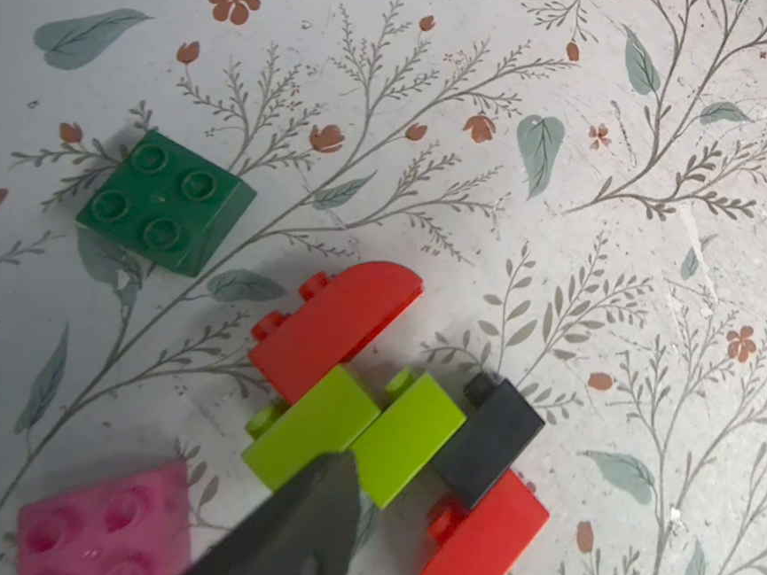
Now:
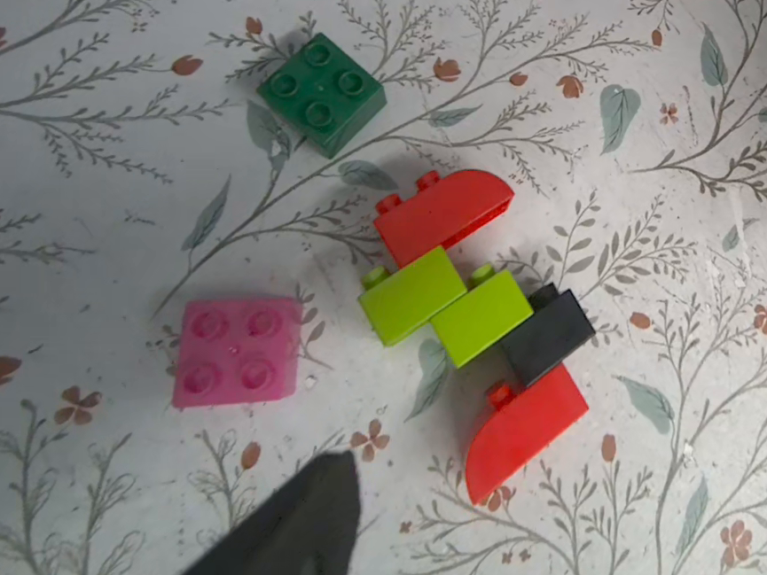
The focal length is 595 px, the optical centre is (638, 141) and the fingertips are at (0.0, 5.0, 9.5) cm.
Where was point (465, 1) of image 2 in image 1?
[337, 51]
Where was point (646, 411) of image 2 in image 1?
[622, 483]
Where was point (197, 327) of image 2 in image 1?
[37, 537]
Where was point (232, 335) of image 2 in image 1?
[86, 536]
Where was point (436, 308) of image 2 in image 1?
[347, 440]
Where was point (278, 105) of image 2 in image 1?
[109, 232]
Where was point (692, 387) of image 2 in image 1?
[670, 443]
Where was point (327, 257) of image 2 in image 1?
[209, 397]
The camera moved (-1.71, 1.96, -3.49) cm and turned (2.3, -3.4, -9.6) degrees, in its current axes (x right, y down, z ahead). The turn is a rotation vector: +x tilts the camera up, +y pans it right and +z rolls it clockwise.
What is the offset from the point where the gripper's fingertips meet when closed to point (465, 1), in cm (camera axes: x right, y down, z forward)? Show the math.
Same point in image 1: (337, 51)
Lens distortion: small
Corrected for the turn = (337, 51) rotated by (-2.3, 3.4, 9.6) degrees = (398, 33)
Parallax in x = 398 - 465 = -67 px
Pixels from centre = 398 - 638 = -240 px
Depth = (focal length × move right - pixels from centre × move ahead) / parallax = (595 × (-1.71) - (-240) × (-3.49)) / (-67) = (-1017.45 - 837.6) / (-67) = -1855.05 / (-67) = 27.7 cm
Right of the camera ≈ -8.1 cm
Down from the camera ≈ -6.2 cm
From the fingertips = (right, down, depth) - fingertips = (-8.1, -6.2, 27.7) - (0.0, 5.0, 9.5) = (-8.1, -11.2, 18.2) cm
Between the fingers? no
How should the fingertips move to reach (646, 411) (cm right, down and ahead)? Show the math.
Same point in image 1: (622, 483)
Lens distortion: small
Corrected for the turn = (622, 483) rotated by (-2.3, 3.4, 9.6) degrees = (597, 510)
Parallax in y = 510 - 411 = 99 px
Pixels from centre = 510 - 141 = 369 px
Depth = (focal length × move down - pixels from centre × move ahead) / parallax = (595 × 1.96 - 369 × (-3.49)) / 99 = (1166.2 - (-1287.81)) / 99 = 2454.01 / 99 = 24.8 cm
Right of the camera ≈ 0.4 cm
Down from the camera ≈ 10.5 cm
From the fingertips = (right, down, depth) - fingertips = (0.4, 10.5, 24.8) - (0.0, 5.0, 9.5) = (0.4, 5.5, 15.3) cm
Between the fingers? no
